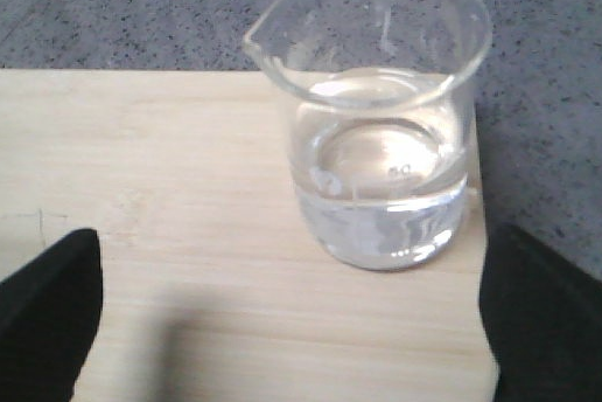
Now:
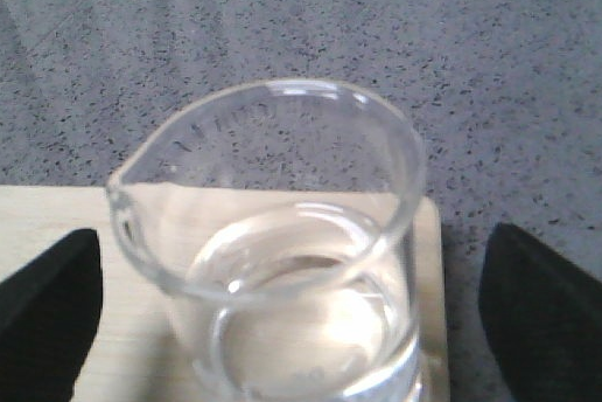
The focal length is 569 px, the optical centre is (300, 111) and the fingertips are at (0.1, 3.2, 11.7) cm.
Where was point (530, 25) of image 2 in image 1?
out of view
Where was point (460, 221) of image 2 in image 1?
[486, 100]
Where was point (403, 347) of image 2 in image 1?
[452, 176]
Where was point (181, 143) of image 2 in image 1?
[292, 14]
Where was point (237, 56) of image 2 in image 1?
out of view
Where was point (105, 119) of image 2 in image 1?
[162, 18]
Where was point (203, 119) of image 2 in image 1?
out of view
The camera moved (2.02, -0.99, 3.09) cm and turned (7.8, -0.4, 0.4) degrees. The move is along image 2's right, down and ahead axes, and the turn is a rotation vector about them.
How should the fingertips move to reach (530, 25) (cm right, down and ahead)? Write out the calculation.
Same point in image 1: out of view, so can't triangulate
Depth by eye ≈ 26.8 cm
Right of the camera = (x - centre x) × depth / focal length = (530 - 300) × 26.8 / 569 = 10.8 cm
Down from the camera = (y - centre y) × depth / focal length = (25 - 111) × 26.8 / 569 = -4.1 cm
Offset = (right, down, depth) - fingertips = (10.8, -4.1, 26.8) - (0.1, 3.2, 11.7) = (10.7, -7.3, 15.1) cm
Between the fingers? no
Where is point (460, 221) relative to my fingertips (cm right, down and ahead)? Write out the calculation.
Same point in image 1: (486, 100)
Lens distortion: small
Without the rotation = (486, 100) rotated by (-7.8, 0.4, -0.4) degrees = (492, 177)
Shift in y = 177 - 221 = -44 px
Pixels from centre = 177 - 111 = 66 px
Depth = (focal length × move down - pixels from centre × move ahead) / shift = (569 × (-0.99) - 66 × 3.09) / (-44) = (-563.31 - 203.94) / (-44) = -767.25 / (-44) = 17.4 cm
Right of the camera = (x - centre x) × depth / focal length = (460 - 300) × 17.4 / 569 = 4.9 cm
Down from the camera = (y - centre y) × depth / focal length = (221 - 111) × 17.4 / 569 = 3.4 cm
Offset = (right, down, depth) - fingertips = (4.9, 3.4, 17.4) - (0.1, 3.2, 11.7) = (4.8, 0.2, 5.7) cm
Between the fingers? no
